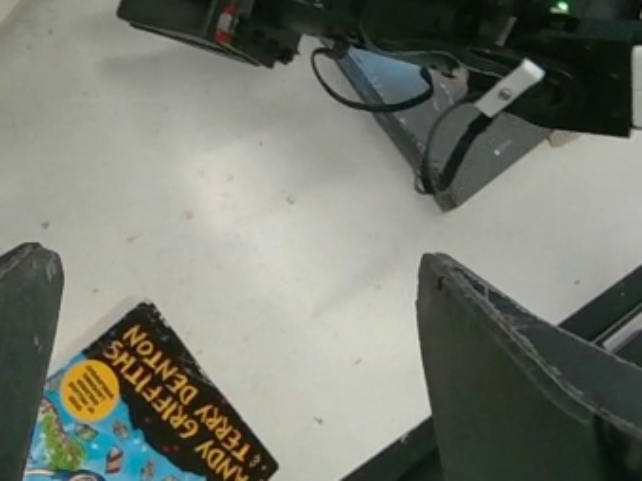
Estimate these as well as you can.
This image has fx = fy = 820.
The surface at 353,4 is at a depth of 41.6 cm.
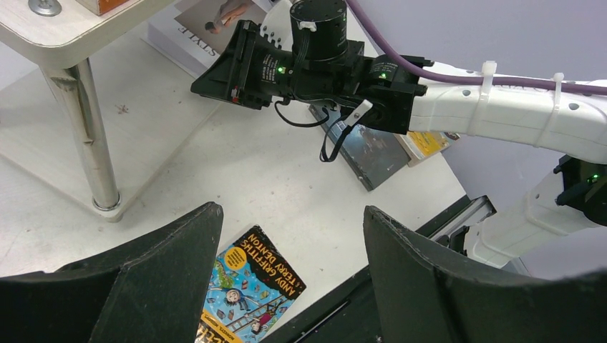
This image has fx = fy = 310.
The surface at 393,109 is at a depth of 32.1 cm.
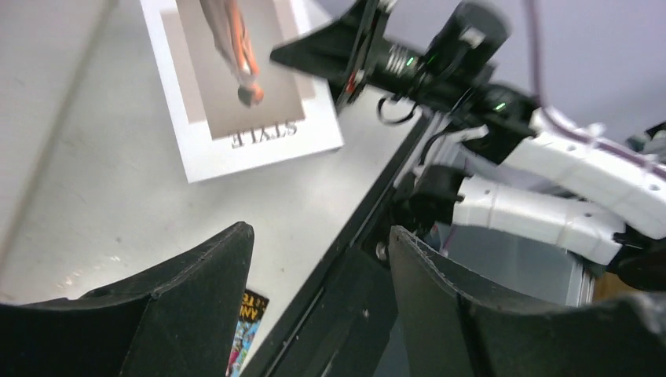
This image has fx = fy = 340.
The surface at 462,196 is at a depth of 47.7 cm.
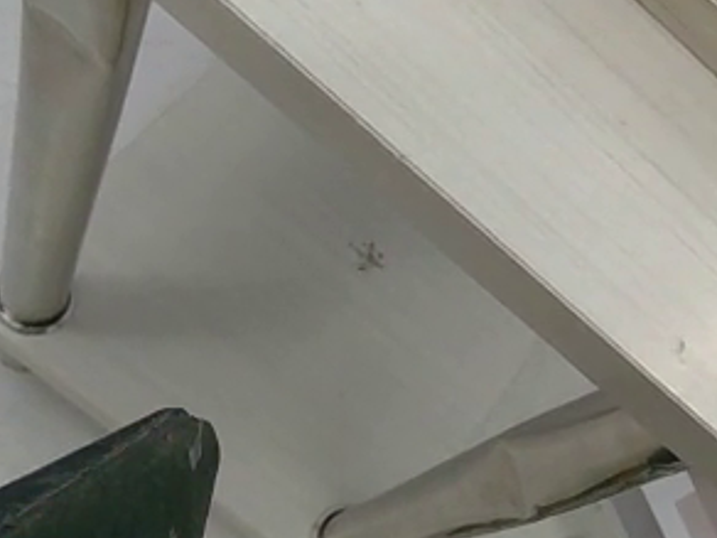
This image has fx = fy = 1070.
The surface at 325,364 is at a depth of 47.9 cm.
